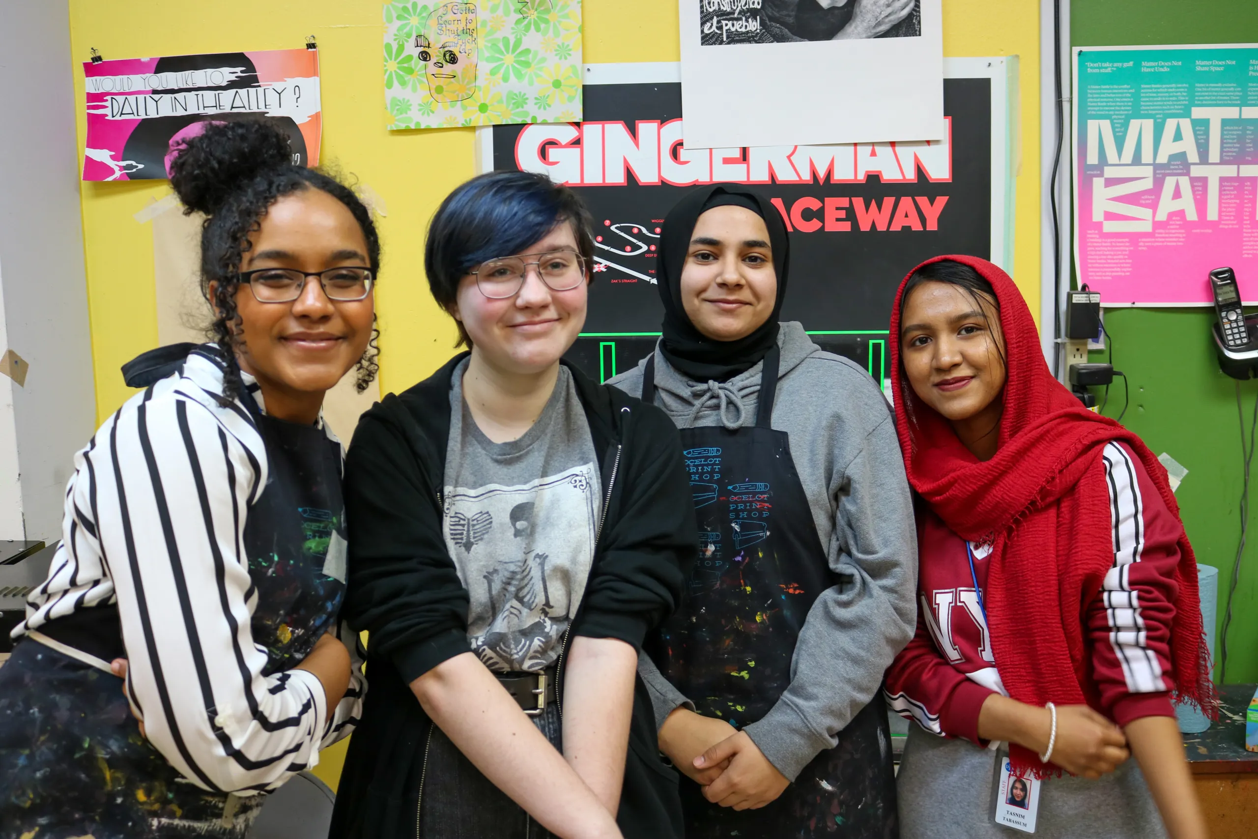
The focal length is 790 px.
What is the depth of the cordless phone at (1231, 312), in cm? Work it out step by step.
Edges: (1220, 267), (1236, 347)
True span across the line of sight ≈ 20.7 cm
Span in pixels = √((1236 - 1220)² + (347 - 267)²) = 82 px
Depth = focal length × true span / span in pixels = 790 × 20.7 / 82 = 199.4 cm
